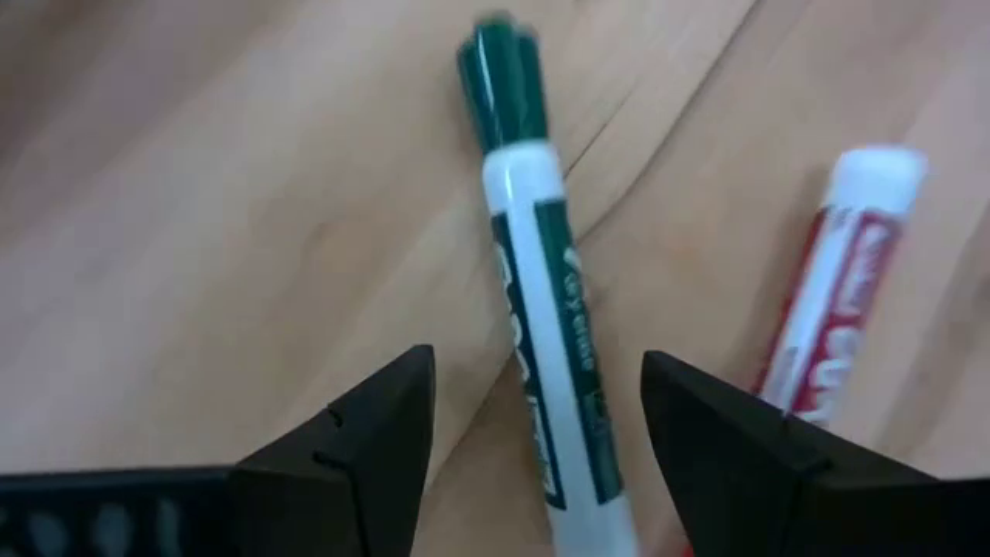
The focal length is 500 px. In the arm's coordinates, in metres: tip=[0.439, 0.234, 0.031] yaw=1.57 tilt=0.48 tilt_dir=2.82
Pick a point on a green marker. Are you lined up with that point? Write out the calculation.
Green marker: at (545, 324)
Where the gripper would land: (545, 370)
Offset right in the picture ≈ -0.002 m
Offset up in the picture ≈ 0.010 m
Picture right, in the arm's axes = (cos(yaw), sin(yaw)) = (cos(1.57), sin(1.57)) = (0.001, 1.000)
Picture up, in the arm's axes = (-sin(yaw), cos(yaw)) = (-1.000, 0.001)
Move = offset right * picture right + offset up * picture up = -0.002 * (0.001, 1.000) + 0.010 * (-1.000, 0.001) = (-0.010, -0.002) m
New position = tip + move = (0.439, 0.234) + (-0.010, -0.002) = (0.429, 0.232) m
Distance to move = sqrt((-0.010)^2 + (-0.002)^2) = 0.010 m
Lined up (within 0.02 m)? 0.010 < 0.02, so yes
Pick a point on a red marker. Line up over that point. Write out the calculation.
Red marker: at (829, 310)
Where the gripper would land: (545, 370)
Offset right in the picture ≈ 0.066 m
Offset up in the picture ≈ 0.013 m
Picture right, in the arm's axes = (cos(yaw), sin(yaw)) = (cos(1.57), sin(1.57)) = (0.001, 1.000)
Picture up, in the arm's axes = (-sin(yaw), cos(yaw)) = (-1.000, 0.001)
Move = offset right * picture right + offset up * picture up = 0.066 * (0.001, 1.000) + 0.013 * (-1.000, 0.001) = (-0.013, 0.066) m
New position = tip + move = (0.439, 0.234) + (-0.013, 0.066) = (0.426, 0.300) m
Distance to move = sqrt((-0.013)^2 + 0.066^2) = 0.067 m
Lined up before the move (within 0.02 m)? 0.067 >= 0.02, so no
